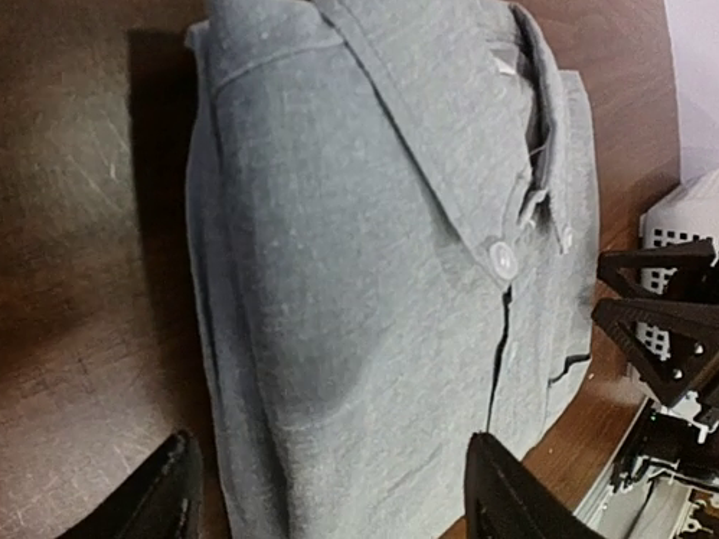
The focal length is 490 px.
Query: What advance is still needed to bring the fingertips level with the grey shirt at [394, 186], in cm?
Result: 5.1 centimeters
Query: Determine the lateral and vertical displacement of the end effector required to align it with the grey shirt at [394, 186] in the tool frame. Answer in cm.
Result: right 1.5 centimeters, up 4.1 centimeters
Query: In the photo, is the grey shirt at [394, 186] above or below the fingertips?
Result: above
